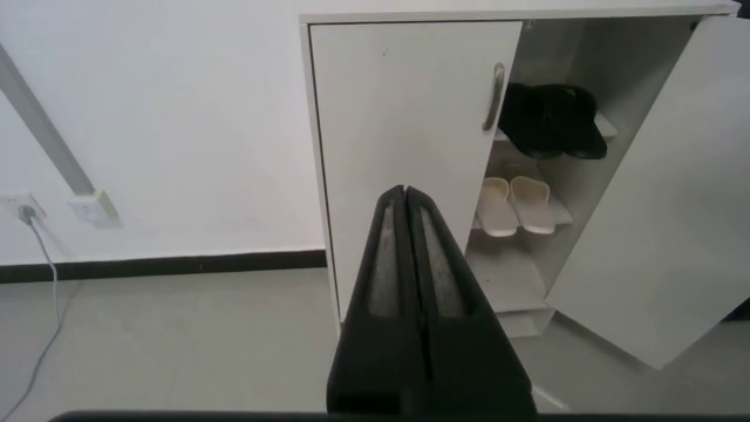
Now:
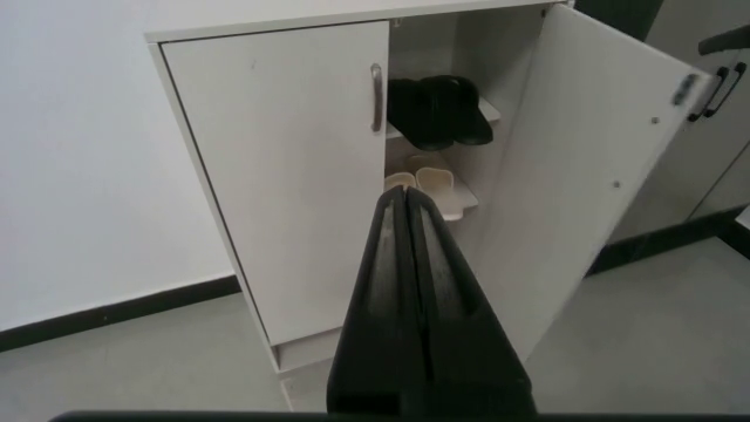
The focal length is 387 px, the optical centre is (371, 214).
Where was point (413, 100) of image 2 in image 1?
[521, 106]
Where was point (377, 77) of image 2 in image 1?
[499, 77]
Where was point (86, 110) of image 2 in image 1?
[220, 81]
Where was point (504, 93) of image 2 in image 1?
[626, 109]
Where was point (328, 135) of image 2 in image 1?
[439, 128]
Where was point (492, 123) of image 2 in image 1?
[607, 139]
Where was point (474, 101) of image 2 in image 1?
[590, 114]
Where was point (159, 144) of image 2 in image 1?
[274, 119]
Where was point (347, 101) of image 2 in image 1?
[465, 97]
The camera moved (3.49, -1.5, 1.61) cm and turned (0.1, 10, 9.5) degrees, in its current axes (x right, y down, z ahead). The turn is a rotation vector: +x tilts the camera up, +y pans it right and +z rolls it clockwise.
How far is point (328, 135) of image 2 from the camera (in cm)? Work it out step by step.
In image 1: (439, 128)
Lens distortion: small
Corrected for the turn = (439, 128) rotated by (-0.1, -10, -9.5) degrees = (356, 125)
Parallax in x = 356 - 328 = 28 px
Pixels from centre = 356 - 371 = -15 px
Depth = (focal length · move right - pixels from centre · move ahead) / parallax = (387 · 3.49 - (-15) · 1.61) / 28 = (1350.63 - (-24.15)) / 28 = 1374.78 / 28 = 49.1 cm
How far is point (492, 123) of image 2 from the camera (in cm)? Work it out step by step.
In image 1: (607, 139)
Lens distortion: small
Corrected for the turn = (607, 139) rotated by (-0.1, -10, -9.5) degrees = (509, 116)
Parallax in x = 509 - 492 = 17 px
Pixels from centre = 509 - 371 = 138 px
Depth = (focal length · move right - pixels from centre · move ahead) / parallax = (387 · 3.49 - 138 · 1.61) / 17 = (1350.63 - 222.18) / 17 = 1128.45 / 17 = 66.4 cm
